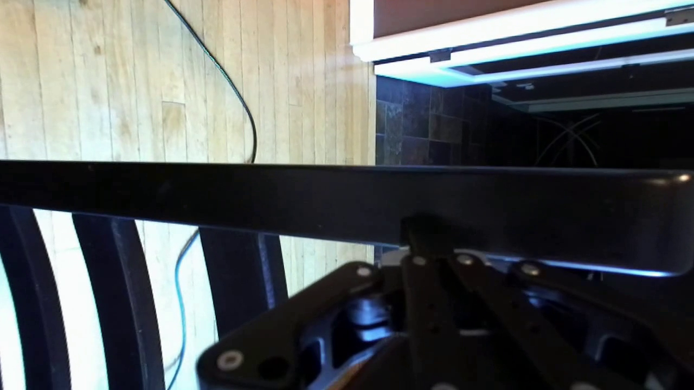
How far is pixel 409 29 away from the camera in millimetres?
1495

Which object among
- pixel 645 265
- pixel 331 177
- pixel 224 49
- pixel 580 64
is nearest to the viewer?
pixel 645 265

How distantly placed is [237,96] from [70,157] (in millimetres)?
475

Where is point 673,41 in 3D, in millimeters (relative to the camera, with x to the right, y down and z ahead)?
(1189, -576, 1463)

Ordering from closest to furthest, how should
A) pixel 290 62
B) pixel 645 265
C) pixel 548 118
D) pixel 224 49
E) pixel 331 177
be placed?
pixel 645 265, pixel 331 177, pixel 224 49, pixel 290 62, pixel 548 118

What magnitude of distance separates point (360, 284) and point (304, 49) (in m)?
1.41

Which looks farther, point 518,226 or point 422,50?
point 422,50

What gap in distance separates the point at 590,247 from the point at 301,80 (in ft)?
4.43

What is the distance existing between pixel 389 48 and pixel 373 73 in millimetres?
186

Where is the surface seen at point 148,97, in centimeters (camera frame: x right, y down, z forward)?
(-49.8, -24.7, 98.1)

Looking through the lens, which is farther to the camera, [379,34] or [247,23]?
[379,34]

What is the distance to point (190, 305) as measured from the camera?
114.5 cm

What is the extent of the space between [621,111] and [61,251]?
5.21 meters

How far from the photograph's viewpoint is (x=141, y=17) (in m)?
0.95

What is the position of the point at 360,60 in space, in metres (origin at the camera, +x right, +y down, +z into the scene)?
(0.043, -0.575, 1.665)

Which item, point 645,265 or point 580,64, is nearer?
point 645,265

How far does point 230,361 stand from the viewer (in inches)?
3.36

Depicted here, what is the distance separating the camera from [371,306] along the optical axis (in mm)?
119

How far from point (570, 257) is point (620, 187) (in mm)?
29

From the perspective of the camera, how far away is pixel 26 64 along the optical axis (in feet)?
2.60

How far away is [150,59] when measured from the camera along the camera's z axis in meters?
0.98

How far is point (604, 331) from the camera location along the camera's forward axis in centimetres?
10.2

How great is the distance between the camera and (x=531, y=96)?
3.75 meters
